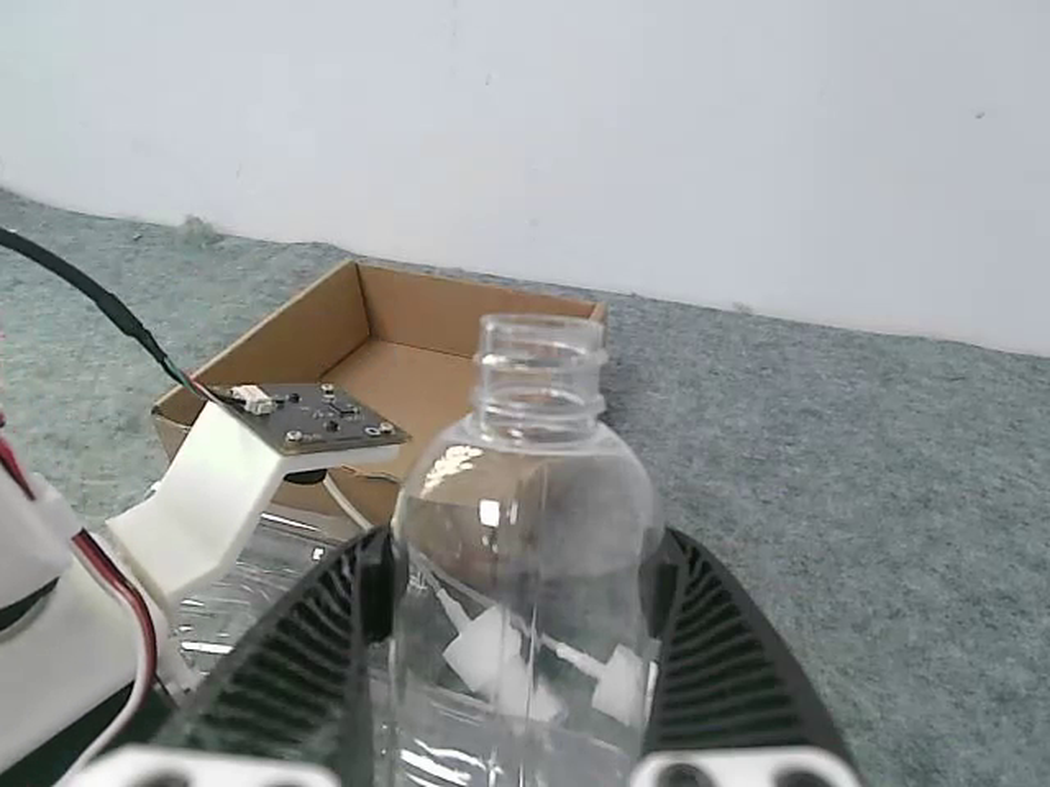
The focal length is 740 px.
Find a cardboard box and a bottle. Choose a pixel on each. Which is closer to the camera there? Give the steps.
Cardboard box: at (388, 335), depth: about 43.3 cm
Bottle: at (527, 528), depth: about 11.3 cm
Depths: 11.3 < 43.3
Closer to the camera: bottle
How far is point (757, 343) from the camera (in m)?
0.445
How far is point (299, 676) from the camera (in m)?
0.091
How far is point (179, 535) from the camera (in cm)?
18.9
